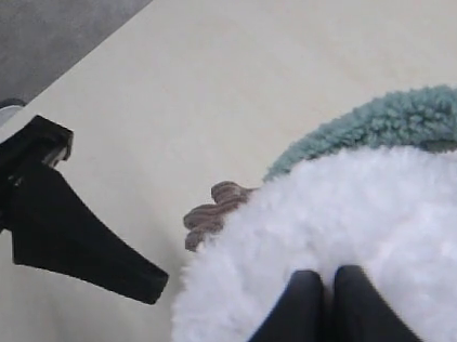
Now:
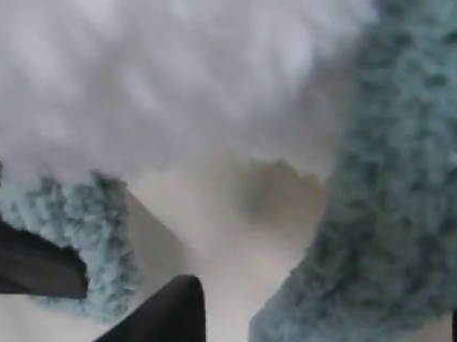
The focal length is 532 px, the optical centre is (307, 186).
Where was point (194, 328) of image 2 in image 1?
on the gripper
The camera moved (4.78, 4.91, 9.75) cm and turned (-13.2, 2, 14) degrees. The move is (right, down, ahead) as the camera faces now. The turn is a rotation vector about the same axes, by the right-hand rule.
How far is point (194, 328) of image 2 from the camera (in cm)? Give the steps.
Match in image 1: it moves with the camera, so can't triangulate
Estimated depth: about 11.0 cm
